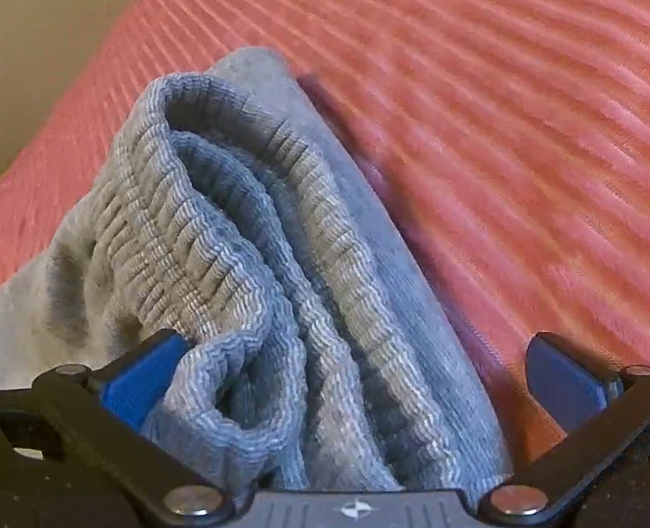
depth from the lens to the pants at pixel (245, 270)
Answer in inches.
Its depth is about 5.3 inches.

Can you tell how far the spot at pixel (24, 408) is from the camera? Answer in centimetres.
The spot at pixel (24, 408) sits about 8.2 centimetres away.

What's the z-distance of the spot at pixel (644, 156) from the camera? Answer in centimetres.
13.1 centimetres, roughly.

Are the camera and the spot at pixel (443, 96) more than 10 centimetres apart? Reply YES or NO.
YES

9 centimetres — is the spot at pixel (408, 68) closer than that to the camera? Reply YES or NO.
NO

